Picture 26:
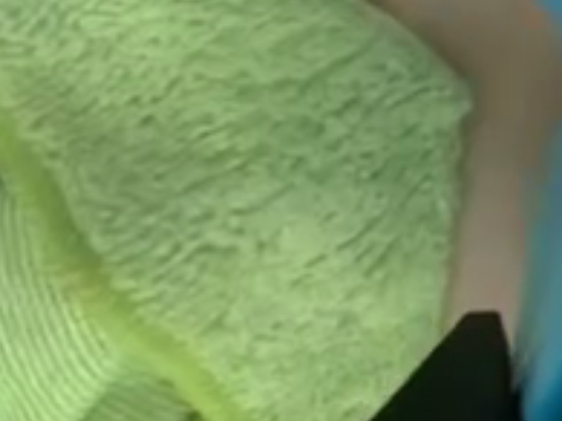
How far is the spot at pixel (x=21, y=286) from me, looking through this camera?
about 150 mm
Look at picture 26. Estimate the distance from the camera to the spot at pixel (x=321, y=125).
about 138 mm
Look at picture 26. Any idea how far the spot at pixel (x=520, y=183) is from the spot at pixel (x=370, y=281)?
about 33 mm
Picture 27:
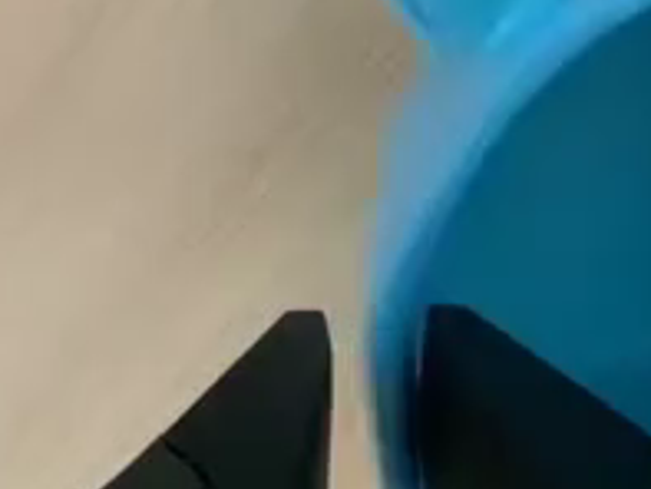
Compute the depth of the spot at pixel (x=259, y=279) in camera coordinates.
about 191 mm
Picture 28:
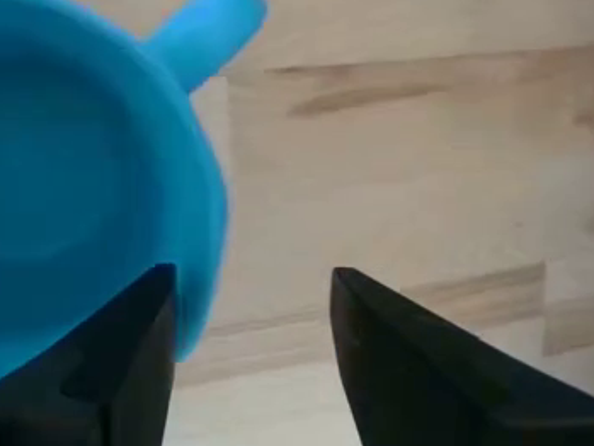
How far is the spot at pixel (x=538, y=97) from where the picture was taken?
about 258 mm
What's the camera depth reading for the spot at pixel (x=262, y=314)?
about 231 mm
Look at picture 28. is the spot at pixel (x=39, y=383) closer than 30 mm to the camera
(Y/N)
N
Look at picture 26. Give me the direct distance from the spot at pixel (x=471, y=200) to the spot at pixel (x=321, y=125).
about 40 mm
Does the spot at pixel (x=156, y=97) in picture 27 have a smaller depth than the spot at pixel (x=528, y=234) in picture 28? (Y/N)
Y
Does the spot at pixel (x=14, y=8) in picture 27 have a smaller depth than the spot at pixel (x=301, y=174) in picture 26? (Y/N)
N
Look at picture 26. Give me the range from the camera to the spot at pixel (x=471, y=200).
about 164 mm
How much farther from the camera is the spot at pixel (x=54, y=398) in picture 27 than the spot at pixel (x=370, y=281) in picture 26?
40 mm
